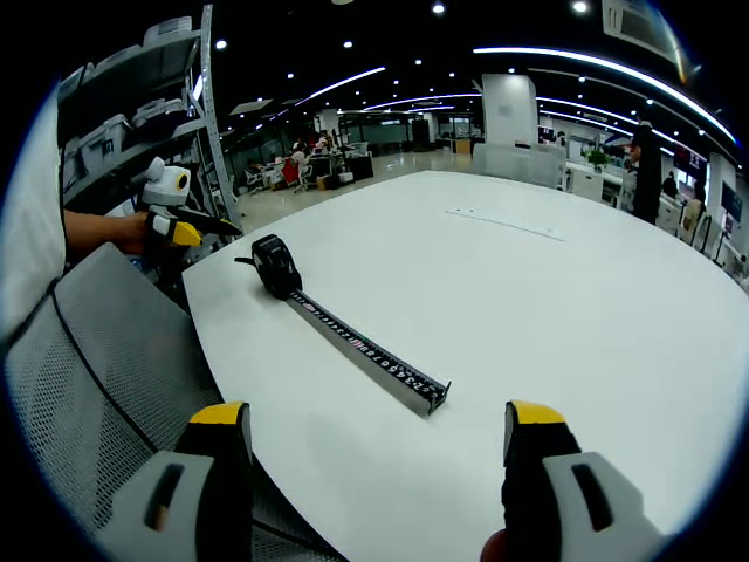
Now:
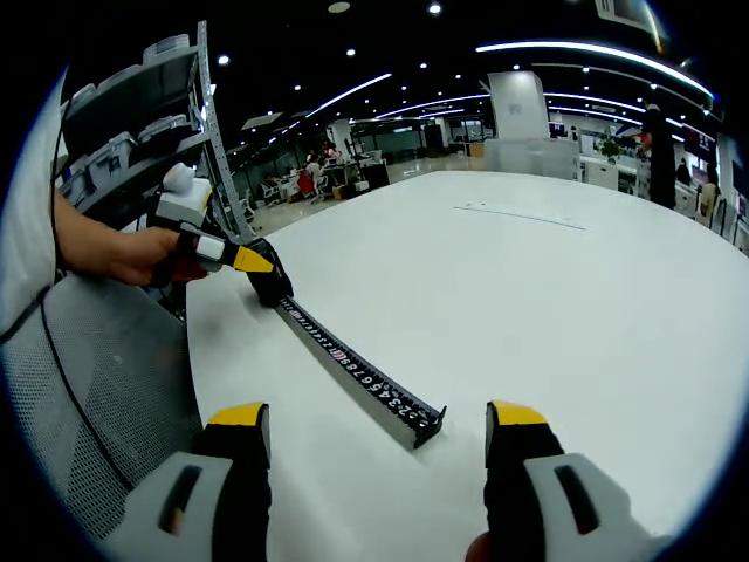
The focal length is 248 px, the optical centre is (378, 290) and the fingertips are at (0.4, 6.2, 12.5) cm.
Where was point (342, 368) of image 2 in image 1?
[362, 354]
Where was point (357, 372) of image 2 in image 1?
[375, 357]
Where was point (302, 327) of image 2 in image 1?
[318, 319]
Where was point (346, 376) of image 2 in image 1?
[366, 361]
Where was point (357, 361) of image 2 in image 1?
[374, 348]
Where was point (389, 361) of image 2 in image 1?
[399, 348]
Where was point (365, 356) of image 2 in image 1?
[379, 344]
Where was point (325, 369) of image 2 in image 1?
[346, 356]
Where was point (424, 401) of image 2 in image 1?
[433, 378]
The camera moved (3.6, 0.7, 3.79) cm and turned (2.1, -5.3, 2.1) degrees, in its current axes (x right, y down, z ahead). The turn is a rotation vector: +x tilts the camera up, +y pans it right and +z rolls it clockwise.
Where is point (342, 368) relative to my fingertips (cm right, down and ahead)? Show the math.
In image 1: (362, 354)
Lens distortion: small
Without the rotation = (362, 354) rotated by (-2.1, 5.3, -2.1) degrees = (387, 364)
Disparity in x = 387 - 342 = 45 px
Pixels from centre = 387 - 378 = 9 px
Depth = (focal length * move right - pixels from centre * move ahead) / disparity = (248 * 3.6 - 9 * 3.79) / 45 = (892.8 - 34.11) / 45 = 858.69 / 45 = 19.1 cm
Right of the camera ~ -2.9 cm
Down from the camera ~ 6.3 cm
Offset = (right, down, depth) - fingertips = (-2.9, 6.3, 19.1) - (0.4, 6.2, 12.5) = (-3.3, 0.1, 6.6) cm
Would the fingertips close on that exact spot? no
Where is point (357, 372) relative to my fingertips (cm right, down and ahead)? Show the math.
In image 1: (375, 357)
Lens distortion: small
Without the rotation = (375, 357) rotated by (-2.1, 5.3, -2.1) degrees = (401, 367)
Disparity in x = 401 - 357 = 44 px
Pixels from centre = 401 - 378 = 23 px
Depth = (focal length * move right - pixels from centre * move ahead) / disparity = (248 * 3.6 - 23 * 3.79) / 44 = (892.8 - 87.17) / 44 = 805.63 / 44 = 18.3 cm
Right of the camera ~ -1.6 cm
Down from the camera ~ 6.4 cm
Offset = (right, down, depth) - fingertips = (-1.6, 6.4, 18.3) - (0.4, 6.2, 12.5) = (-2.0, 0.2, 5.8) cm
Would the fingertips close on that exact spot? no
